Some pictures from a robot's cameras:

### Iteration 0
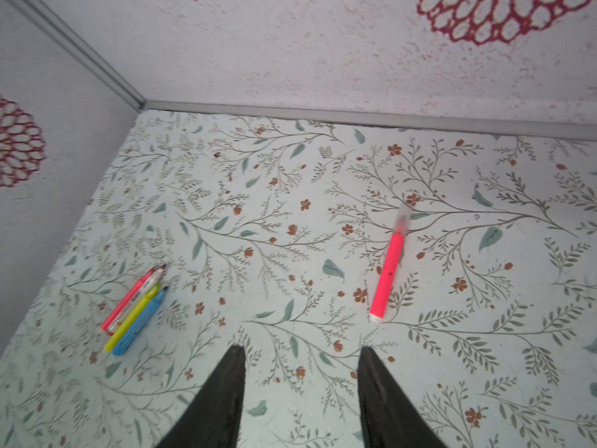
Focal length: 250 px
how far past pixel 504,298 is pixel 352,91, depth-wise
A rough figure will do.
Close to 14 cm.
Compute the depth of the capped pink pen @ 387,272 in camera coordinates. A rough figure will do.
The camera is 29 cm from the capped pink pen @ 387,272.

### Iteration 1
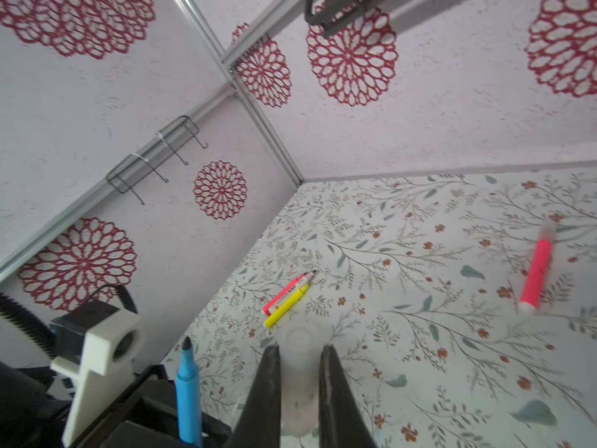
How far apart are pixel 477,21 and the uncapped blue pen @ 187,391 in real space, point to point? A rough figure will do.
Approximately 56 cm.
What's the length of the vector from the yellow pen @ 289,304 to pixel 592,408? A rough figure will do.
Close to 40 cm.
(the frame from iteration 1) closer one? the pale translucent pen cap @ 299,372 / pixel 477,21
It's the pale translucent pen cap @ 299,372.

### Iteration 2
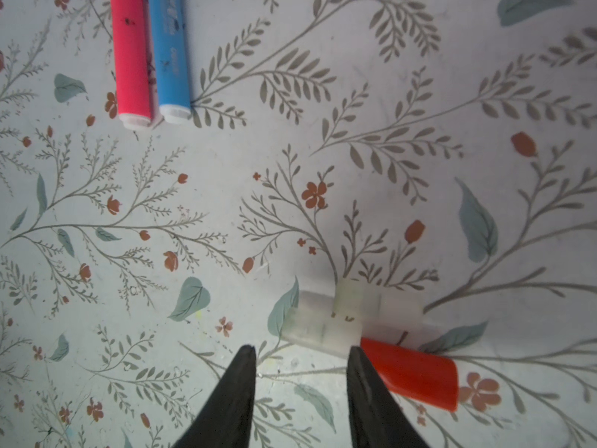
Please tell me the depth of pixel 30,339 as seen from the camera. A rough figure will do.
Somewhere near 20 cm.
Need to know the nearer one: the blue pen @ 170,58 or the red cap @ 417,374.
The red cap is nearer.
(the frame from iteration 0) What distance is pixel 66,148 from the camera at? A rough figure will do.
Its depth is about 56 cm.
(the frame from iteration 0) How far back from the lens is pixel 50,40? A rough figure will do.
50 cm.
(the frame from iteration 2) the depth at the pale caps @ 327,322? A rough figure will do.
Approximately 12 cm.
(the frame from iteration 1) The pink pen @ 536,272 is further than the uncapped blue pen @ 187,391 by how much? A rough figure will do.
The gap is 13 cm.
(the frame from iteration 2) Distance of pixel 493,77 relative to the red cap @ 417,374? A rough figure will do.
The distance is about 11 cm.
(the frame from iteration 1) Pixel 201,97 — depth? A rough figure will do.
Roughly 72 cm.
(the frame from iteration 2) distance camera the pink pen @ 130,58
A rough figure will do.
Depth: 14 cm.
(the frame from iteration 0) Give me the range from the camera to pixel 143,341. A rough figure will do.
That's 39 cm.
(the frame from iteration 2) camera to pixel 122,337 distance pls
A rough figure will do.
About 17 cm from the camera.
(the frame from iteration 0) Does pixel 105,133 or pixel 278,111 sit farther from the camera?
Pixel 105,133 is further.
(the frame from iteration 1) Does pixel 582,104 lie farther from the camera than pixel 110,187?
no
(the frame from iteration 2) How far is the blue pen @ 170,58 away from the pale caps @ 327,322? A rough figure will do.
I get 15 cm.
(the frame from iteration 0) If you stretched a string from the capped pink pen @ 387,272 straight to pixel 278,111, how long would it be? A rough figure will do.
~33 cm
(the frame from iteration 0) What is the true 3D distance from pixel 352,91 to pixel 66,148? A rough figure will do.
I'd say 63 cm.
